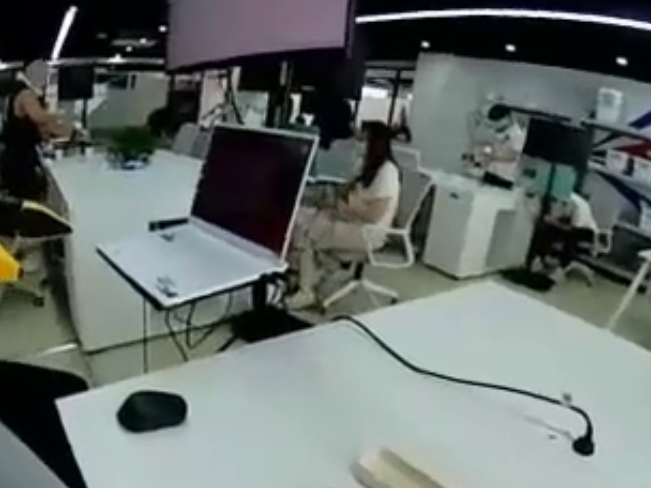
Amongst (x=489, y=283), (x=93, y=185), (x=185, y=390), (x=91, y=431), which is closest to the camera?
(x=91, y=431)

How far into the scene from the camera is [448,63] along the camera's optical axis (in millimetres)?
6405

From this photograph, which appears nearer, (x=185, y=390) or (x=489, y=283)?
(x=185, y=390)

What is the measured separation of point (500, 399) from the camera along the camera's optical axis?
27.16 inches

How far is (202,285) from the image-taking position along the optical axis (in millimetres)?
757

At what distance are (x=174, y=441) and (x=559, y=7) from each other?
16.595 feet

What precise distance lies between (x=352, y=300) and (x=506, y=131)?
3435 millimetres

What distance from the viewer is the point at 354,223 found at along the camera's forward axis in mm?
2710

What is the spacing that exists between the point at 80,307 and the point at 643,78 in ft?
21.731

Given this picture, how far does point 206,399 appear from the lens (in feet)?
2.052

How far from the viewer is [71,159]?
3724mm

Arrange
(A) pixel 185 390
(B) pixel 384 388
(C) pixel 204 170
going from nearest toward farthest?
(A) pixel 185 390
(B) pixel 384 388
(C) pixel 204 170

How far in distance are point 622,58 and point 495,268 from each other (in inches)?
144.86

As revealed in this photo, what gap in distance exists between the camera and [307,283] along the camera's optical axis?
2.741 metres

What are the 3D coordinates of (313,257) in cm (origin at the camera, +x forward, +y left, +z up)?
(274.9, 7.1, -8.2)

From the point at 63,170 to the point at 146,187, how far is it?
1.173m

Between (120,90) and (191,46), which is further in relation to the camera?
(120,90)

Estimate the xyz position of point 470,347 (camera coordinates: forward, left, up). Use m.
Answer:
(0.871, -0.294, -0.207)

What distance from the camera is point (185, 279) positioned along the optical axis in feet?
2.552

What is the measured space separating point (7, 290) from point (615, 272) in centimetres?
617.1

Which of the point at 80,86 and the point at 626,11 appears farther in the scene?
the point at 80,86

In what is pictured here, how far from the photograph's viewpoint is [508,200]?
4368mm

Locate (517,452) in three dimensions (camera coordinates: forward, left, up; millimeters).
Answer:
(555, -273, -293)
